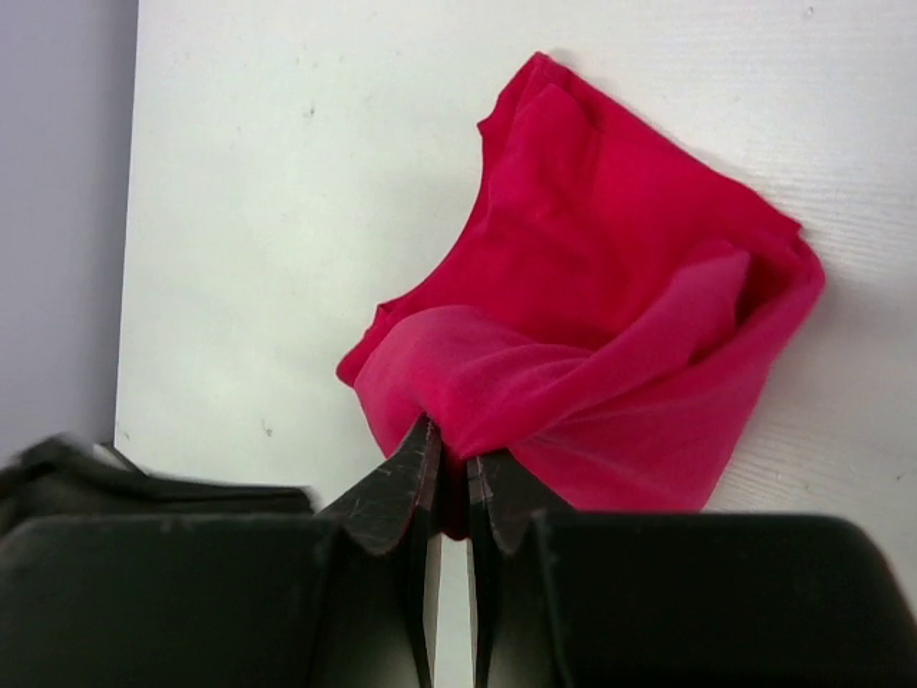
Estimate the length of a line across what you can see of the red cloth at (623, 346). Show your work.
Physical size ≈ 18.7 cm
Edge pixels: (454, 248), (746, 418)
Apparent size = sqrt((746 - 454)^2 + (418 - 248)^2) = 338 px
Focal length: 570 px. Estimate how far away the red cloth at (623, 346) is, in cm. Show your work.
Distance = focal length * physical size / apparent size = 570 * 18.7 / 338 = 31.5 cm
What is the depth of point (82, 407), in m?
0.690
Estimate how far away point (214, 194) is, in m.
0.527
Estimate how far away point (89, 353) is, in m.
0.679
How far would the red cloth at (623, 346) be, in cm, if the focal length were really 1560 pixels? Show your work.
Distance = focal length * physical size / apparent size = 1560 * 18.7 / 338 = 86.3 cm
